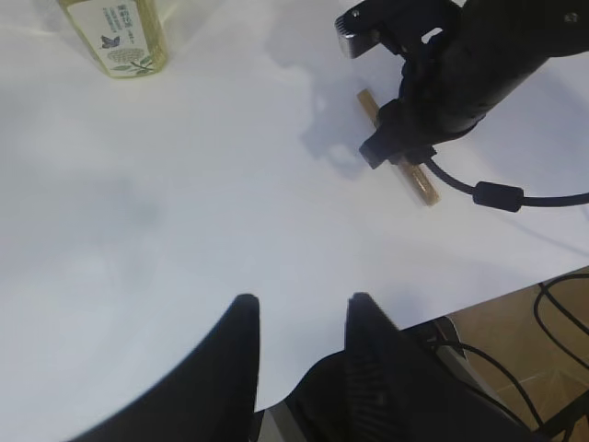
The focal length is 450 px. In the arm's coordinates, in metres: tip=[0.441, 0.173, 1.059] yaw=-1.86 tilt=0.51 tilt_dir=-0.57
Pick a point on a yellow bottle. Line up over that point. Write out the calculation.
Yellow bottle: at (121, 32)
Where the gripper would land: (248, 280)
Error right in the picture ≈ -0.101 m
Error up in the picture ≈ 0.184 m
Picture right, in the arm's axes = (cos(yaw), sin(yaw)) = (cos(-1.86), sin(-1.86)) = (-0.285, -0.958)
Picture up, in the arm's axes = (-sin(yaw), cos(yaw)) = (0.958, -0.285)
Move = error right * picture right + error up * picture up = -0.101 * (-0.285, -0.958) + 0.184 * (0.958, -0.285) = (0.205, 0.044) m
New position = tip + move = (0.441, 0.173) + (0.205, 0.044) = (0.646, 0.217) m
Distance to move = sqrt(0.205^2 + 0.044^2) = 0.210 m
Lined up before moving (within 0.02 m)? 0.210 >= 0.02, so no
